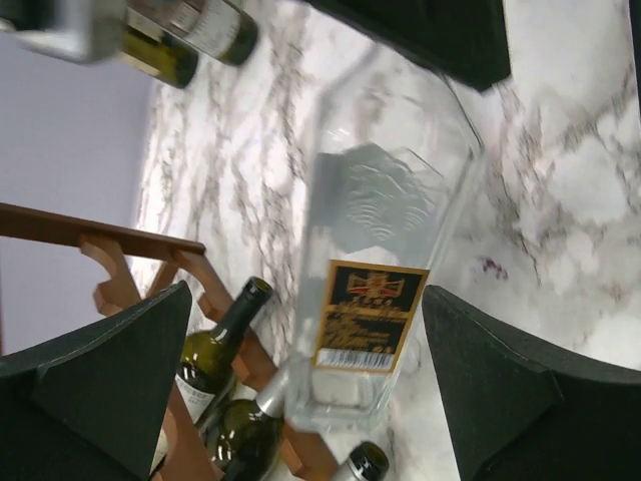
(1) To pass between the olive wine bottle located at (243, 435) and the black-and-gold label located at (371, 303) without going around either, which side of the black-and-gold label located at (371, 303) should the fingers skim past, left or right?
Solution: left
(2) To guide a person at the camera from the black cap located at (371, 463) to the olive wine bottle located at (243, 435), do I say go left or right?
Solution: left
